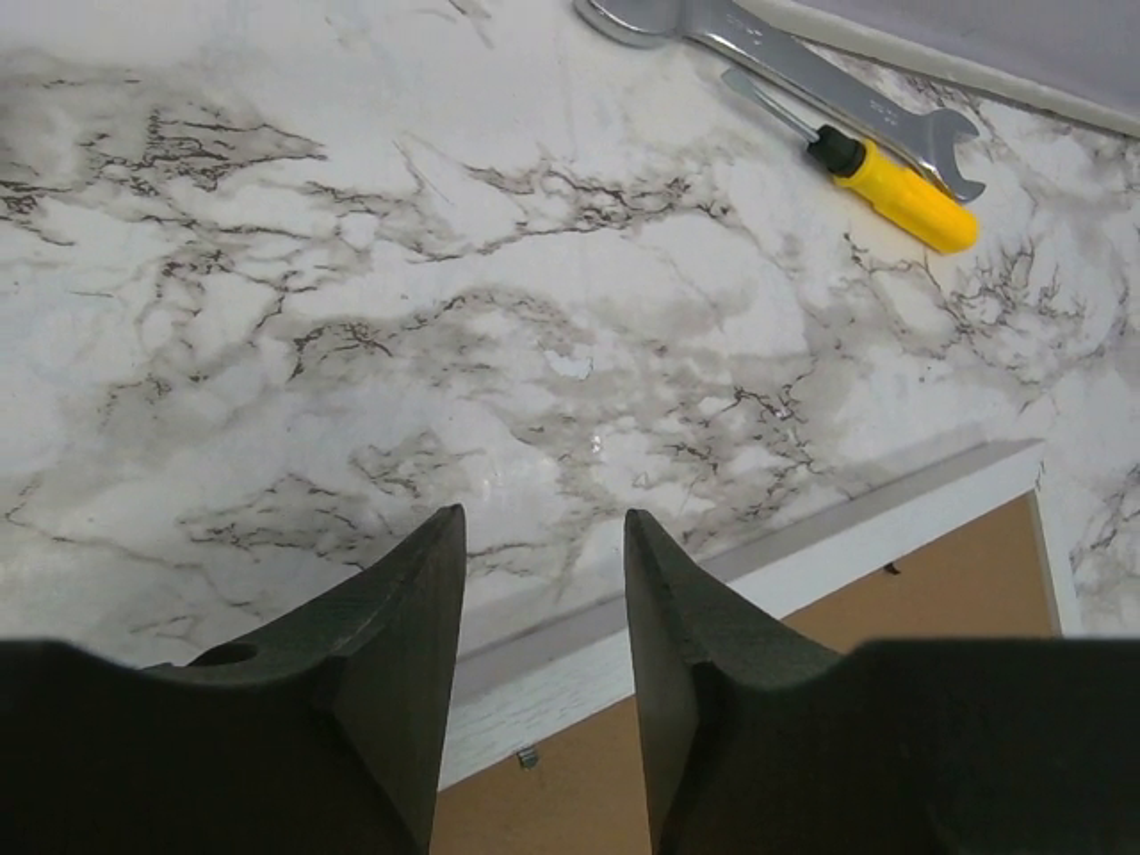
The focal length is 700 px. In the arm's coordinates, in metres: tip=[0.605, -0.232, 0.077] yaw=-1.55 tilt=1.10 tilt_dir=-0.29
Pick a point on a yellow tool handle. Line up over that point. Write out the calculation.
Yellow tool handle: pixel (896, 191)
Spot straight below the gripper: (456, 526)
Offset right in the picture ~ 0.176 m
Offset up in the picture ~ 0.135 m
Picture right, in the arm's axes = (cos(yaw), sin(yaw)) = (cos(-1.55), sin(-1.55)) = (0.021, -1.000)
Picture up, in the arm's axes = (-sin(yaw), cos(yaw)) = (1.000, 0.021)
Move = offset right * picture right + offset up * picture up = 0.176 * (0.021, -1.000) + 0.135 * (1.000, 0.021) = (0.139, -0.173) m
Target = tip + move = (0.605, -0.232) + (0.139, -0.173) = (0.744, -0.405) m
Length of the move = sqrt(0.139**2 + (-0.173)**2) = 0.222 m
Already lined up (within 0.02 m)? 0.222 >= 0.02, so no
